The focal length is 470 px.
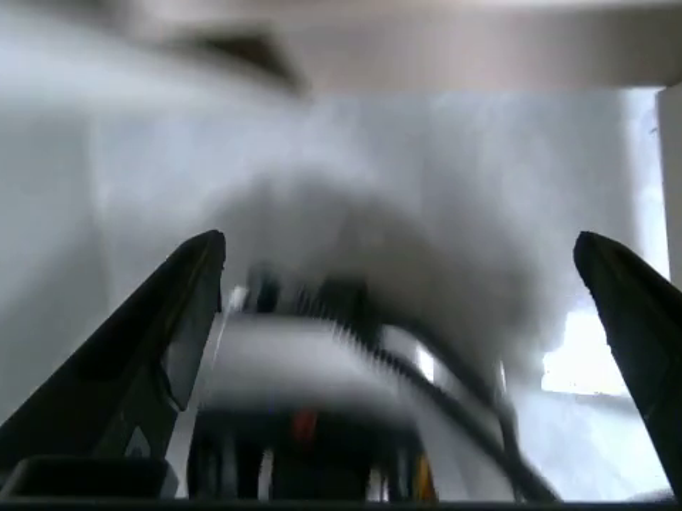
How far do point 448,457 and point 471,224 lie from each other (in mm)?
325

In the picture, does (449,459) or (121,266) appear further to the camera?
(121,266)

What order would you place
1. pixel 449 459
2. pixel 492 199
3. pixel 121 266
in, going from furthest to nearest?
1. pixel 121 266
2. pixel 492 199
3. pixel 449 459

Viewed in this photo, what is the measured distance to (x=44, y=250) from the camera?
75.8 centimetres

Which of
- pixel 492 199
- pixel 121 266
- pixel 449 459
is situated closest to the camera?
pixel 449 459

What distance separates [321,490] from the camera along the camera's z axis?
21.30 inches

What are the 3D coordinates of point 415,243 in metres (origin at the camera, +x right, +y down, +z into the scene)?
(0.113, -0.018, 0.691)

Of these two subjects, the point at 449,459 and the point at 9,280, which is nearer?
the point at 449,459

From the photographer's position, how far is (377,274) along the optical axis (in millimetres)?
719

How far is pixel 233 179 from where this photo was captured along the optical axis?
2.463ft

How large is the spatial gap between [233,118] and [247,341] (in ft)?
1.254

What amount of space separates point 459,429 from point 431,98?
440mm

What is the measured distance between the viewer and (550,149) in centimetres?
61.3

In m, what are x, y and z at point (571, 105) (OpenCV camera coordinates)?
(0.308, -0.200, 0.598)

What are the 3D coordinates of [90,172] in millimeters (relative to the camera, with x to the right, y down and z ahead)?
(-428, -143, 819)

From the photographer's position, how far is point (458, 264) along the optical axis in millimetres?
680

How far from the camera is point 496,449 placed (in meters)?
0.466

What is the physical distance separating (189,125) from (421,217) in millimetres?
398

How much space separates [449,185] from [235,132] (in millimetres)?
342

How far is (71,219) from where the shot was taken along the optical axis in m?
0.797

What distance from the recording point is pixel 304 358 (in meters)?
0.501

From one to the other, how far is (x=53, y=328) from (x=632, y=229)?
0.898 metres
